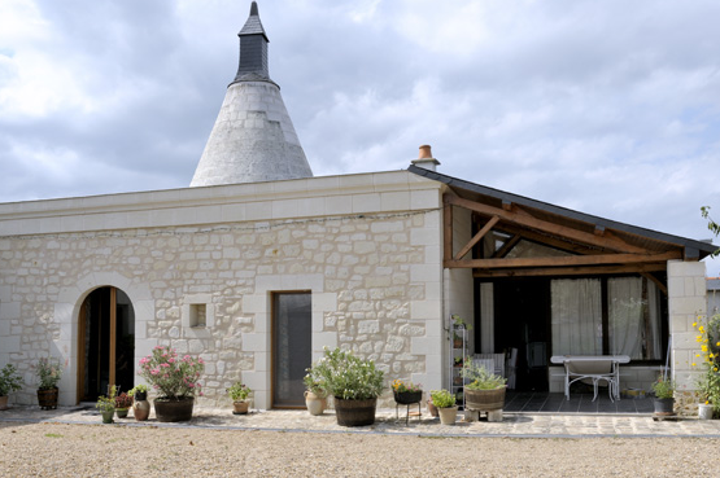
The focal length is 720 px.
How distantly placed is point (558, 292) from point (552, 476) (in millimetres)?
6034

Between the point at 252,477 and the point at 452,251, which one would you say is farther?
the point at 452,251

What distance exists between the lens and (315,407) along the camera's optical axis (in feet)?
29.2

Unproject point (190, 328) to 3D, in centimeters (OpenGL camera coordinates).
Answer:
(-228, -120, -964)

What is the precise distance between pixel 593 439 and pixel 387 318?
2.94m

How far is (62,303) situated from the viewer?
404 inches

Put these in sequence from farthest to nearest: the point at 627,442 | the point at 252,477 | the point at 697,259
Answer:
1. the point at 697,259
2. the point at 627,442
3. the point at 252,477

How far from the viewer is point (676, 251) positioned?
27.1ft

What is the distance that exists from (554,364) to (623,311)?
1.30 m

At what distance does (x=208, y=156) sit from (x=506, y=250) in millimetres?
5971

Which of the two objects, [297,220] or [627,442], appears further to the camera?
[297,220]

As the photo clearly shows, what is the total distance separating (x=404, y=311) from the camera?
29.2 ft

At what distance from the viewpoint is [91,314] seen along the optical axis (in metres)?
10.6

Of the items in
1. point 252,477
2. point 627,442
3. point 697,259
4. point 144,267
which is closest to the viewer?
point 252,477

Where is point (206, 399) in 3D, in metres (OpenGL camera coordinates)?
(-2.05, -2.15, -9.61)

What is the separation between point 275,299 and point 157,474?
402 cm

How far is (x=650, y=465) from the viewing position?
224 inches

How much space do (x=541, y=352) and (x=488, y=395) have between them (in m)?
3.65

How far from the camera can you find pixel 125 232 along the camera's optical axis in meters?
10.1

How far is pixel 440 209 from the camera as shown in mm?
8955

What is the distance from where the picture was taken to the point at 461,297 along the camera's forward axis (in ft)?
32.6

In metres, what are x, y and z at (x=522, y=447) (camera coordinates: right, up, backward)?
(1.50, -1.94, -6.65)
